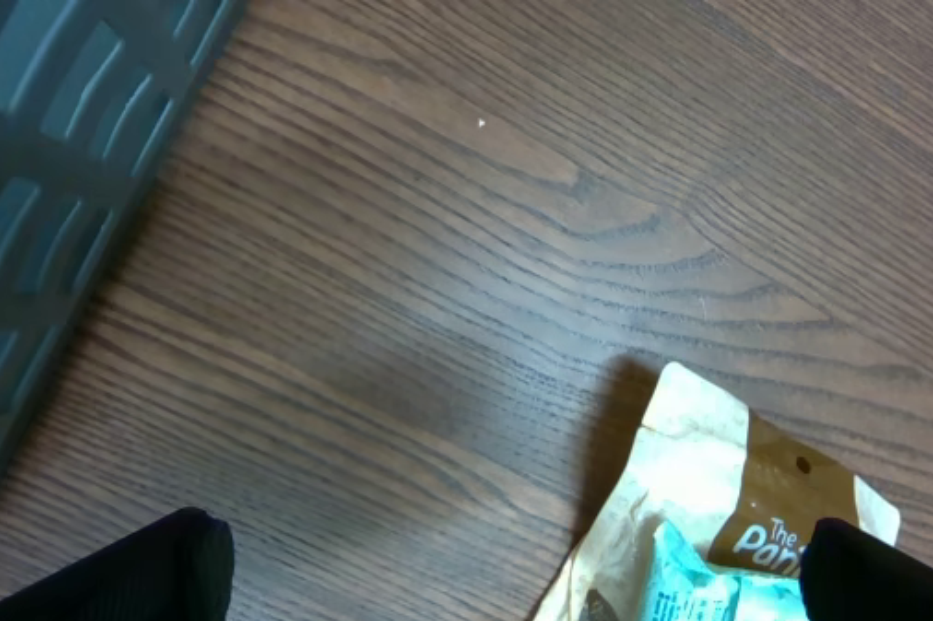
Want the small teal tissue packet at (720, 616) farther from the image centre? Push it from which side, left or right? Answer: left
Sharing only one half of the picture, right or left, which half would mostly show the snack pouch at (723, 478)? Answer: right
